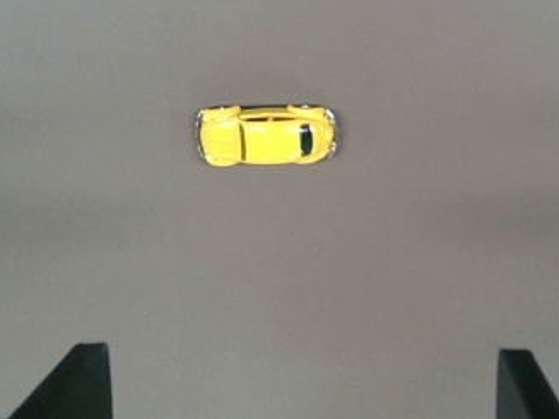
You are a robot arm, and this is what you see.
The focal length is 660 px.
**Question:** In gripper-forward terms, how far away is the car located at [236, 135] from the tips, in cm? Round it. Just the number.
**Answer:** 35

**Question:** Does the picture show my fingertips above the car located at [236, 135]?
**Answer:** no

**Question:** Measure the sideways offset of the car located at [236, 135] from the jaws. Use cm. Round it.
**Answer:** left 8

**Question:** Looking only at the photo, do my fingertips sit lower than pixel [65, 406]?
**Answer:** no

